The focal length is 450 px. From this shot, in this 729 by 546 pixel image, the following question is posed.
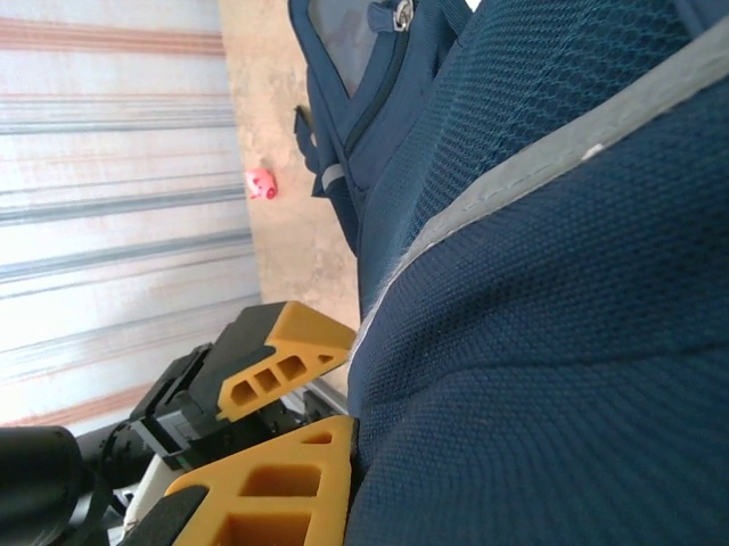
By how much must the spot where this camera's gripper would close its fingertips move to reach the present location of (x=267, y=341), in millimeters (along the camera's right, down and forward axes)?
(-41, -7, 87)

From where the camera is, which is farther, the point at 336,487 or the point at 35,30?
the point at 35,30

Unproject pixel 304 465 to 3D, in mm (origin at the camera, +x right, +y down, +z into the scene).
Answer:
(-10, 31, 71)

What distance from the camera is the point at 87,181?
2.067 feet

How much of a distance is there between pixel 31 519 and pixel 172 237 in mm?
567

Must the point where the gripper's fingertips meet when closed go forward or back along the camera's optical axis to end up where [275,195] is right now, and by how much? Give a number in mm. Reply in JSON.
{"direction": "forward", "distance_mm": 479}

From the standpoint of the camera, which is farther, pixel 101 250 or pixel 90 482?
pixel 101 250

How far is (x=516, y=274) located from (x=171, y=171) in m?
0.719

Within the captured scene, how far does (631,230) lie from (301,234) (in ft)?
1.634

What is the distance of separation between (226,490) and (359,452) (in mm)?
21

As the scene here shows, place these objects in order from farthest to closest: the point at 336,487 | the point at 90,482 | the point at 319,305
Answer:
the point at 319,305
the point at 90,482
the point at 336,487

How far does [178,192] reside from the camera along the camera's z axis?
27.39 inches

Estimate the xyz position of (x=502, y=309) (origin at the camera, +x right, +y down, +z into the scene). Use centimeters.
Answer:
(1.9, 0.5, 6.3)

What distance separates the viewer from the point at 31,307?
623 mm

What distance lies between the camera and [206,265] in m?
0.739

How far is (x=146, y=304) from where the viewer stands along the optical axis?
700 mm

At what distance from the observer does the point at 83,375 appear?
2.208ft

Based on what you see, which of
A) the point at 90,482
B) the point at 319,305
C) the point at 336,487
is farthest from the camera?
the point at 319,305

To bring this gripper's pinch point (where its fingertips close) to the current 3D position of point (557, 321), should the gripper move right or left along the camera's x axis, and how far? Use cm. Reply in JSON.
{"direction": "right", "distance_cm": 2.4}

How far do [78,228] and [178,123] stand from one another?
0.696ft

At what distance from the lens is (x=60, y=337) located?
648mm

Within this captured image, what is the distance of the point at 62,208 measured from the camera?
0.621 m

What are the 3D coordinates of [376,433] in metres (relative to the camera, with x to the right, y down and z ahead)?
(0.002, 0.028, 0.076)

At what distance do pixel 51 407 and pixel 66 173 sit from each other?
1.141ft

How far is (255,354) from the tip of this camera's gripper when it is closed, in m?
0.098

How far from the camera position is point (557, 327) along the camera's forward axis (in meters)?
0.057

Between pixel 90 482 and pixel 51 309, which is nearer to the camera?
pixel 90 482
